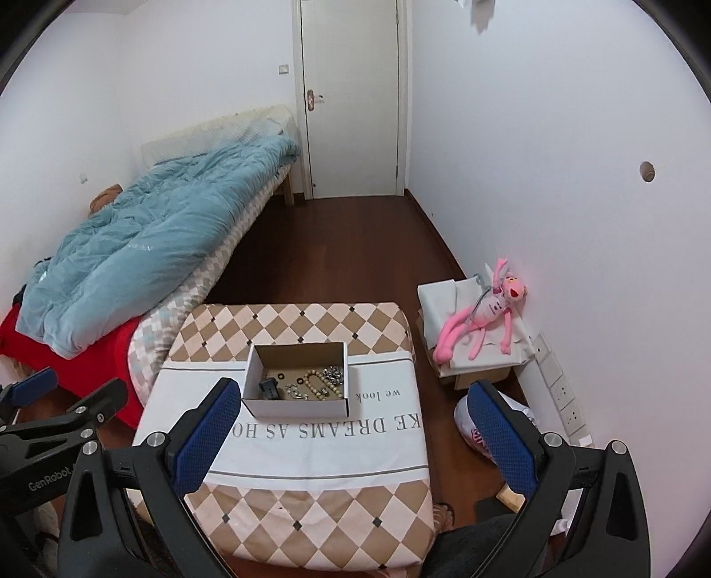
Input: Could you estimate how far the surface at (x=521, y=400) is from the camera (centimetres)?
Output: about 82.2cm
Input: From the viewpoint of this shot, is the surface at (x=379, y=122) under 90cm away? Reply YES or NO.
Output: NO
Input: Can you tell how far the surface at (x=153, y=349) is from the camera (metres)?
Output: about 0.560m
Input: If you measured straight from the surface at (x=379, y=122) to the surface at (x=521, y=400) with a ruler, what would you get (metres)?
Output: about 2.273m
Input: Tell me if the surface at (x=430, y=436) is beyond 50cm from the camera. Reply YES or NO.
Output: YES
